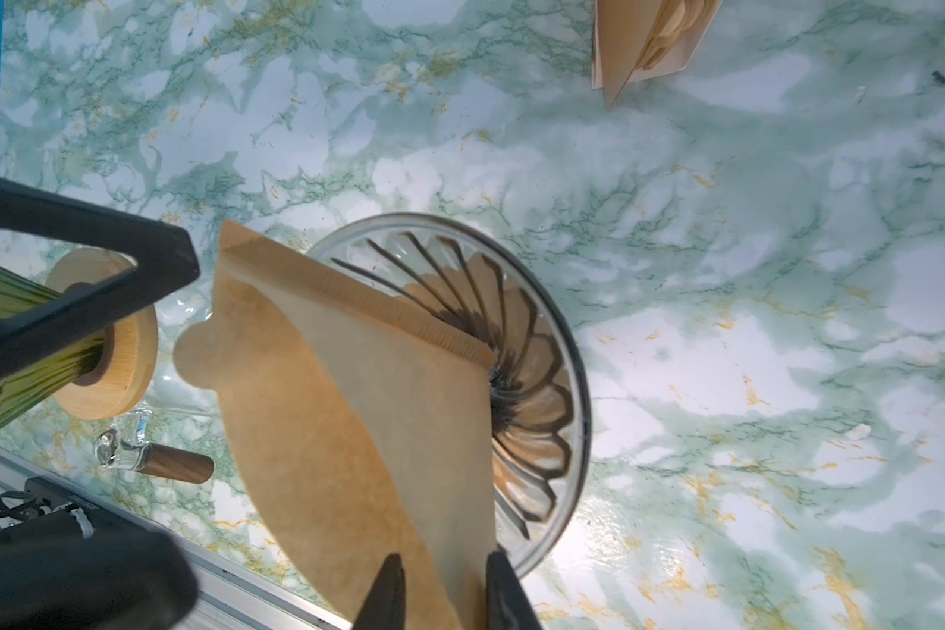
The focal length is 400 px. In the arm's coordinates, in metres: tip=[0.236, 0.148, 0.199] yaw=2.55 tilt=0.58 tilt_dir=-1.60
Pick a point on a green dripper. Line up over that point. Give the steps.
Green dripper: pixel (40, 395)
Where the gripper would land: (439, 574)
Offset right in the picture: about -0.237 m
Offset up in the picture: about 0.030 m
Picture right, in the arm's axes = (cos(yaw), sin(yaw)) = (cos(2.55), sin(2.55)) = (-0.830, 0.558)
Picture up, in the arm's axes = (-sin(yaw), cos(yaw)) = (-0.558, -0.830)
Move = offset right * picture right + offset up * picture up = -0.237 * (-0.830, 0.558) + 0.030 * (-0.558, -0.830) = (0.180, -0.157) m
Goal = tip + move = (0.236, 0.148) + (0.180, -0.157) = (0.416, -0.009) m
Length of the move = sqrt(0.180^2 + (-0.157)^2) = 0.239 m
Lined up before moving (within 0.02 m)? 0.239 >= 0.02, so no
